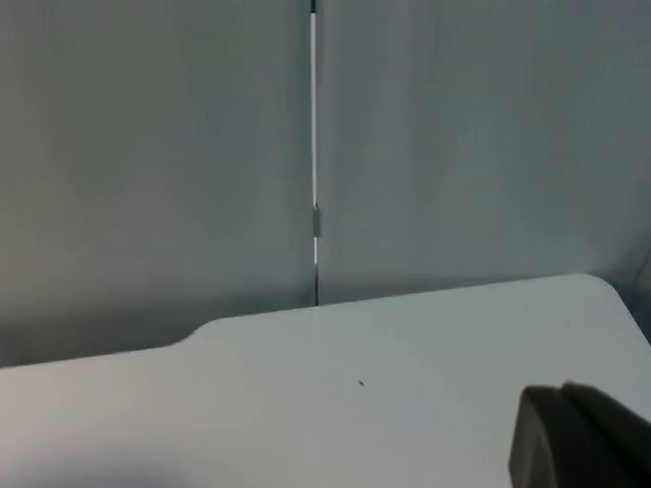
Can you tell how far the point at (483, 314) is from the camera? Measure in centimetres. Return JSON.
Answer: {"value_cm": 72.3}
Can you tell how far the partition wall located at (154, 154) is from the camera? Measure in centimetres. Return JSON.
Answer: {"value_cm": 58.4}
Can you tell how far the point at (219, 32) is from the camera? Measure in centimetres. Return JSON.
Answer: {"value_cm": 50.6}
Can you tell how far the point at (472, 372) is from the camera? Measure in centimetres. Return JSON.
Answer: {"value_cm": 66.9}
Can you tell how far the point at (201, 388) is from the camera? Measure in centimetres. Return JSON.
Answer: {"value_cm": 66.2}
